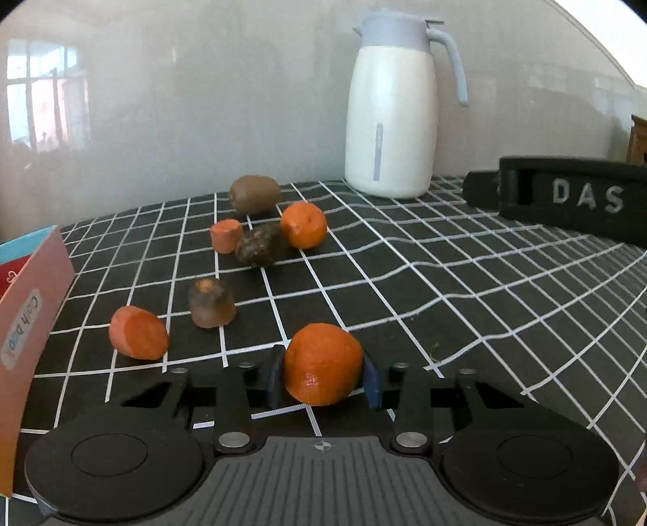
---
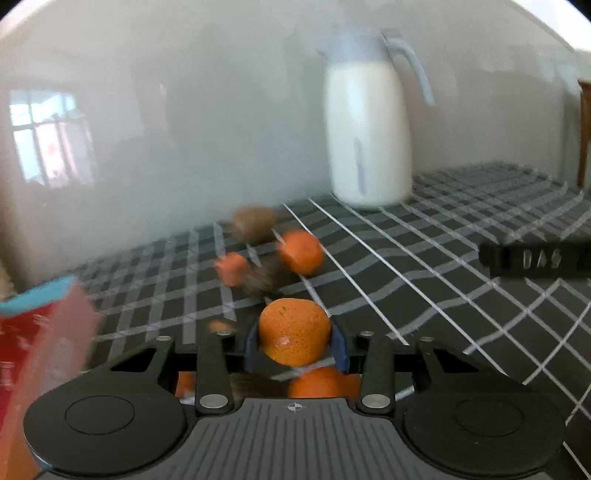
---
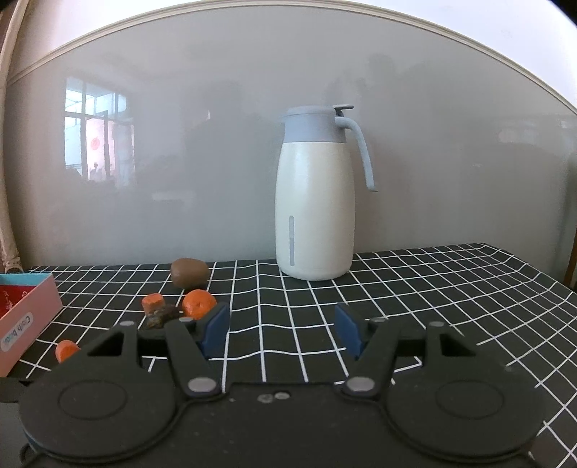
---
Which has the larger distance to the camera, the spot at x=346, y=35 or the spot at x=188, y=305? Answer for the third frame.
the spot at x=346, y=35

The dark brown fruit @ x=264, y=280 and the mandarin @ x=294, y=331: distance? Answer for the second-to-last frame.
around 11.8 cm

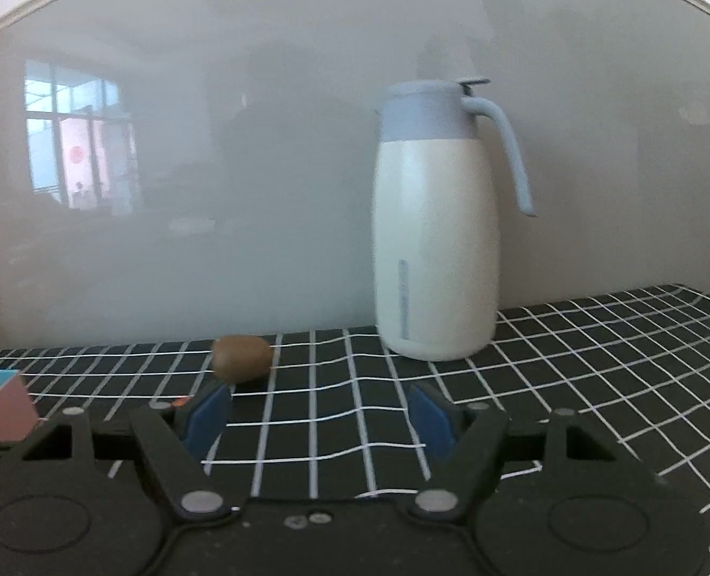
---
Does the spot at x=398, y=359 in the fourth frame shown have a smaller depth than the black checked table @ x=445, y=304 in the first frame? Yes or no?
no

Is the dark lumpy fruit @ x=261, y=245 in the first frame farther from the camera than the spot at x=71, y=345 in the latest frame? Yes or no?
no

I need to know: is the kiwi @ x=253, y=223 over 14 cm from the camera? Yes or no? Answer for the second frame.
yes

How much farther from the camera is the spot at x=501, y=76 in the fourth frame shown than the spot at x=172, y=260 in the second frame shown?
7.7 cm

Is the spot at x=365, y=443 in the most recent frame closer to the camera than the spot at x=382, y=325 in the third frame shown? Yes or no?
no

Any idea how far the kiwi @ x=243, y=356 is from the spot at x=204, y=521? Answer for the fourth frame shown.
around 31.3 cm

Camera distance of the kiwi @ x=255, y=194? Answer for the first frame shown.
around 32.0 cm

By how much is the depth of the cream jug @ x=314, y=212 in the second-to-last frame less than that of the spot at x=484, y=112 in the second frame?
11.4 cm

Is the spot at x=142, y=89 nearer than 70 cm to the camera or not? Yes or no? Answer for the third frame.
yes

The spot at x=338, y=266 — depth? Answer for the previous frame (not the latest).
around 41.1 cm

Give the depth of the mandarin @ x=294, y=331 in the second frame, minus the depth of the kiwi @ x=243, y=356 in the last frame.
-22.9 cm

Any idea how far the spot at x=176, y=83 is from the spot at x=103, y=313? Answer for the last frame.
around 32.4 cm

